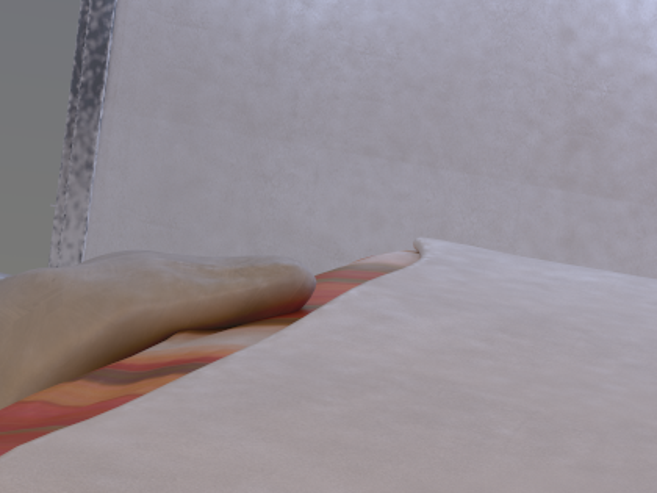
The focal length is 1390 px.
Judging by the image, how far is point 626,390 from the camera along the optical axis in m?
1.17

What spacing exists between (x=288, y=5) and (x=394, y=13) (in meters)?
0.27

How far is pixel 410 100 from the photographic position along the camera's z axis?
10.7ft

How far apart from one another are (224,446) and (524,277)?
85cm

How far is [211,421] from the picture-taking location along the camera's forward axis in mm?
920

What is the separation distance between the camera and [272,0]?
11.0ft

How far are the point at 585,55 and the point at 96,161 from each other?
126 centimetres

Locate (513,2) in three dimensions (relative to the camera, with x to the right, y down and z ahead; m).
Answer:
(0.43, -0.56, 3.17)

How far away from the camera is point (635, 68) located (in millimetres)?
3102

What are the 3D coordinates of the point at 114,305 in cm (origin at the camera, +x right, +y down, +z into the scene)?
(-20, 6, 135)

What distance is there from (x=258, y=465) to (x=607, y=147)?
2.42 meters

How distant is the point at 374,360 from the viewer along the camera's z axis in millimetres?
1159

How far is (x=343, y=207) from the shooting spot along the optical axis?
3.35 m

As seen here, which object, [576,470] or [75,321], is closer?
[576,470]

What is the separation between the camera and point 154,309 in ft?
4.43

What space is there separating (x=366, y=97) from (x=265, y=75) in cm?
26

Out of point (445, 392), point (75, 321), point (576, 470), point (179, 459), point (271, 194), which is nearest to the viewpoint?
point (179, 459)

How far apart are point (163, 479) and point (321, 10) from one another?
2.61 meters

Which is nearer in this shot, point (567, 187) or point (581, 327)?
point (581, 327)

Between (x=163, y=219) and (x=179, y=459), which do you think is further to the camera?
(x=163, y=219)

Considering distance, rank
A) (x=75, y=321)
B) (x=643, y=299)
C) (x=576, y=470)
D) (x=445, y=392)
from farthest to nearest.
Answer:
1. (x=643, y=299)
2. (x=75, y=321)
3. (x=445, y=392)
4. (x=576, y=470)

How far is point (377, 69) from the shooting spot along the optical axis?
3282mm

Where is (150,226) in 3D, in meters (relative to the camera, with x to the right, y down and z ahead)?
(-0.44, -0.05, 3.50)
